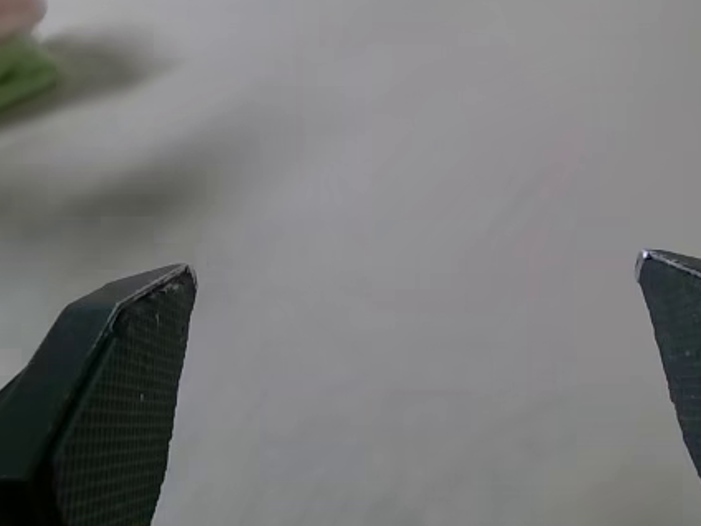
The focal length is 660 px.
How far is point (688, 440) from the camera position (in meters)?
0.090

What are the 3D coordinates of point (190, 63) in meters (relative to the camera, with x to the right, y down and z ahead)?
(-0.106, -0.133, 0.433)

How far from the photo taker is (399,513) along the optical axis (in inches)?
6.68

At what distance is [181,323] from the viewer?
98 mm

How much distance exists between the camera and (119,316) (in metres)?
0.074

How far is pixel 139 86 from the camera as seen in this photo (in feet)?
1.379

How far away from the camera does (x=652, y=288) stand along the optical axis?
0.327 feet

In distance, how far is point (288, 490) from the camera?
18.1 centimetres

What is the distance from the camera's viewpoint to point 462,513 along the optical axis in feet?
0.539

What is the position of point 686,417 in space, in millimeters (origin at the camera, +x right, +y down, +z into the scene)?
(46, 21, 90)

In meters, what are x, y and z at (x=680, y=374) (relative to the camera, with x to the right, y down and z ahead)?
(0.046, 0.016, 0.091)

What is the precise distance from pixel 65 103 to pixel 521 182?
30.5 cm

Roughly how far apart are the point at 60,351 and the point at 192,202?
24.1 centimetres

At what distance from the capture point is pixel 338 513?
0.173 m

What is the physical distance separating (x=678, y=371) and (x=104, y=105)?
1.290 feet

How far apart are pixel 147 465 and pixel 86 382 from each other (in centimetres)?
2.1
